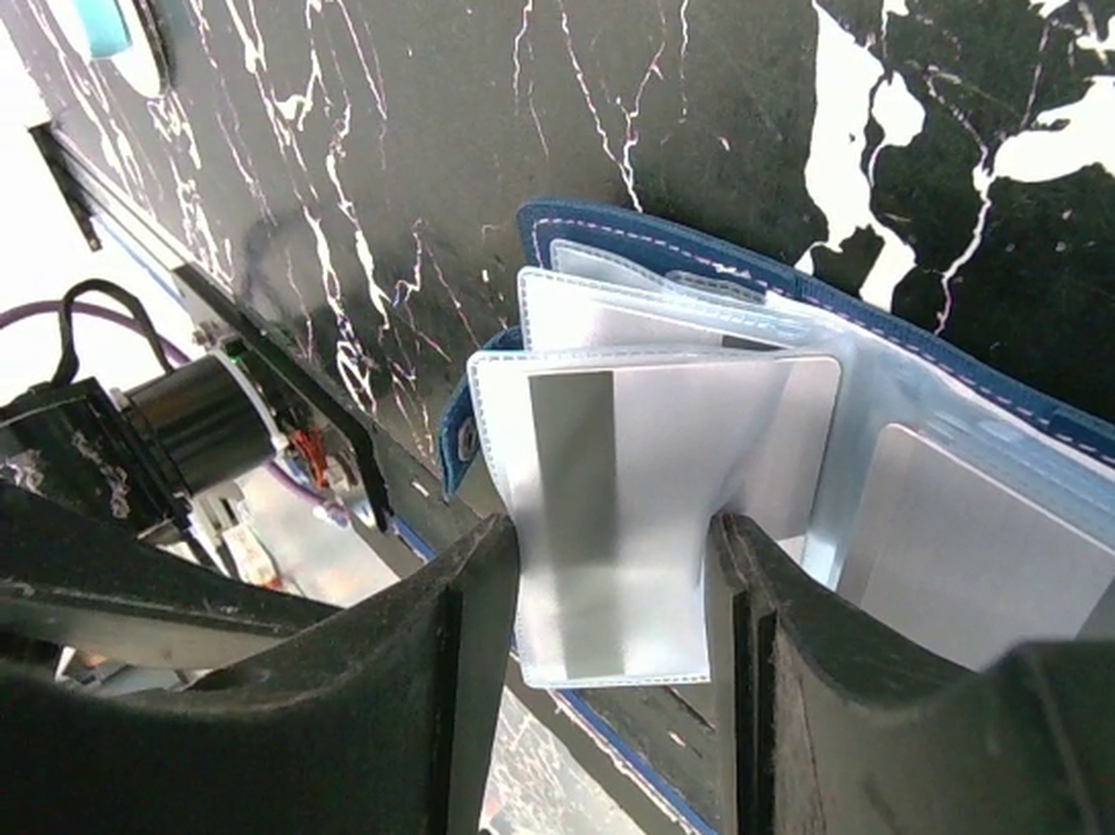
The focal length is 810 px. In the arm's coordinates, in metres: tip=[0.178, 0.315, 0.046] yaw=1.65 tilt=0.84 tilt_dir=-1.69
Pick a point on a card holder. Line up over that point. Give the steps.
Card holder: at (594, 234)
Where the gripper would land: (612, 526)
Error right in the picture ≈ -0.030 m
Error up in the picture ≈ 0.039 m
Picture right, in the arm's axes = (cos(yaw), sin(yaw)) = (cos(1.65), sin(1.65)) = (-0.079, 0.997)
Picture up, in the arm's axes = (-sin(yaw), cos(yaw)) = (-0.997, -0.079)
Move = error right · picture right + error up · picture up = -0.030 · (-0.079, 0.997) + 0.039 · (-0.997, -0.079) = (-0.037, -0.033) m
Target = tip + move = (0.178, 0.315) + (-0.037, -0.033) = (0.141, 0.282) m
Distance to move = √((-0.037)² + (-0.033)²) = 0.050 m
Already lined up (within 0.02 m)? 0.050 ≥ 0.02, so no
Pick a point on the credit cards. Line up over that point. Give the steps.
Credit cards: at (665, 428)
Where the gripper would land: (612, 526)
Error right in the picture ≈ 0.007 m
Error up in the picture ≈ 0.026 m
Picture right, in the arm's axes = (cos(yaw), sin(yaw)) = (cos(1.65), sin(1.65)) = (-0.079, 0.997)
Picture up, in the arm's axes = (-sin(yaw), cos(yaw)) = (-0.997, -0.079)
Move = error right · picture right + error up · picture up = 0.007 · (-0.079, 0.997) + 0.026 · (-0.997, -0.079) = (-0.026, 0.005) m
Target = tip + move = (0.178, 0.315) + (-0.026, 0.005) = (0.152, 0.320) m
Distance to move = √((-0.026)² + 0.005²) = 0.026 m
Already lined up (within 0.02 m)? 0.026 ≥ 0.02, so no
